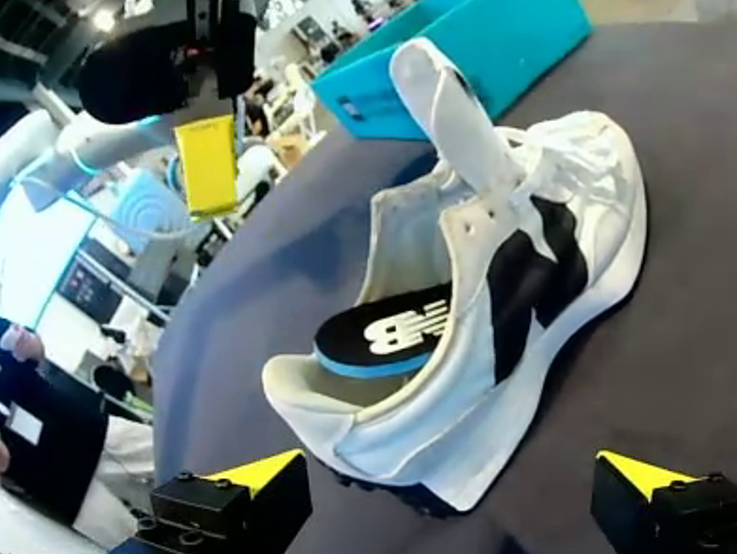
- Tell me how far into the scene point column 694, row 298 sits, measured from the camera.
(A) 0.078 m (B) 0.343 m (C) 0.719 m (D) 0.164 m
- (D) 0.164 m
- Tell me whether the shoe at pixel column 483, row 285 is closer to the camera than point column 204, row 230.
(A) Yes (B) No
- (A) Yes
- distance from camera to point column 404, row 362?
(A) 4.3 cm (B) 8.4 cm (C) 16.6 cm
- (C) 16.6 cm
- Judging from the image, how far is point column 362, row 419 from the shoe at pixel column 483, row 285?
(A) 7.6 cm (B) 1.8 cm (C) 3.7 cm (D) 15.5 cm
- (A) 7.6 cm
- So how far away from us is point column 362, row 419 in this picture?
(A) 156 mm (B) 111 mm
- (A) 156 mm
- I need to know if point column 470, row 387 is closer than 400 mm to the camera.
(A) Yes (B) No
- (A) Yes
